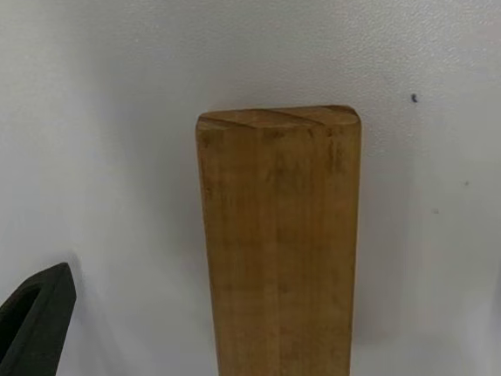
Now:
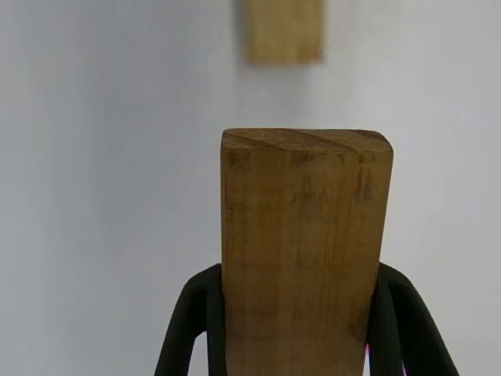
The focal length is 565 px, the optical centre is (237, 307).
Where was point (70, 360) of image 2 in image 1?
out of view
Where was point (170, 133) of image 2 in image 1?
out of view
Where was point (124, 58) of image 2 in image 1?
out of view
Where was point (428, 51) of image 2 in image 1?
out of view
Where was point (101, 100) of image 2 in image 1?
out of view
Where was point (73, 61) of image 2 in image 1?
out of view
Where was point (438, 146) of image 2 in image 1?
out of view
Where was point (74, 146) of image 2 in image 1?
out of view
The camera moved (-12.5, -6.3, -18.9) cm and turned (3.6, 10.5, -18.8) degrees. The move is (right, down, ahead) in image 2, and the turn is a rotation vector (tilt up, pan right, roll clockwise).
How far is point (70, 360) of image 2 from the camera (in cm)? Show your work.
Same point in image 1: out of view, so can't triangulate
Depth by eye ~ 35.7 cm
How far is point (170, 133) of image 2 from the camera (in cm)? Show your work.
Same point in image 1: out of view, so can't triangulate
Depth by eye ~ 29.8 cm
